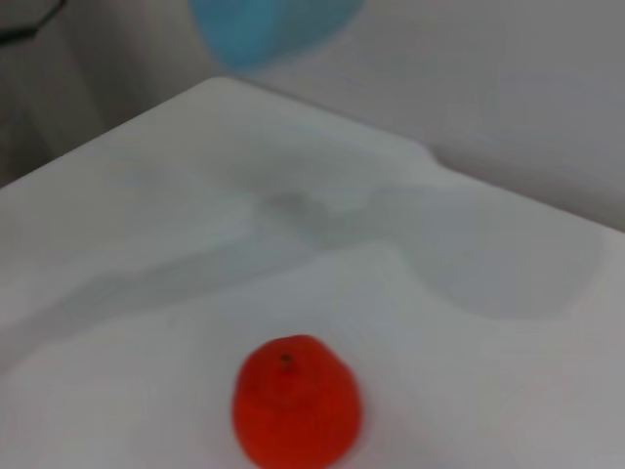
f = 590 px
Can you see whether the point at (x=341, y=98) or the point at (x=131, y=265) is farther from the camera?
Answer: It would be the point at (x=341, y=98).
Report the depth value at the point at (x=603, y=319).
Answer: The depth is 41.9 centimeters.
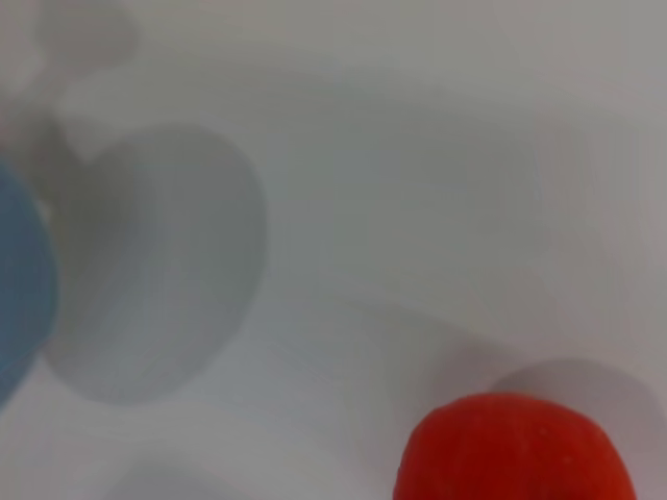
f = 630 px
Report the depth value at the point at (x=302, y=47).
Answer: The depth is 36.1 centimeters.
